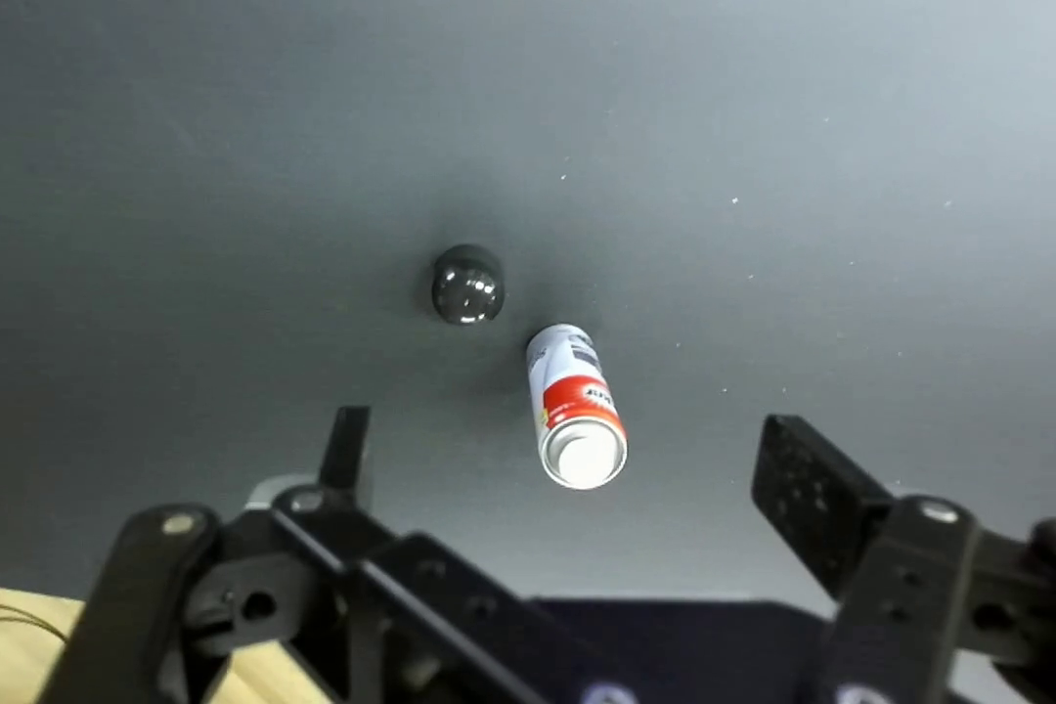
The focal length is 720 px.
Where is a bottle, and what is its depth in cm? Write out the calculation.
Location: (576, 395)
Edges: (533, 412), (613, 401)
Apparent span = √((613 − 533)² + (412 − 401)²) = 81 px
Actual span ≈ 4.9 cm
Depth = focal length × actual span / apparent span = 720 × 4.9 / 81 = 43.6 cm
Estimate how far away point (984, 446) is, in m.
0.576
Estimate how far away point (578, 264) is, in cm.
53.0
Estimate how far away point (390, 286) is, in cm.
54.5
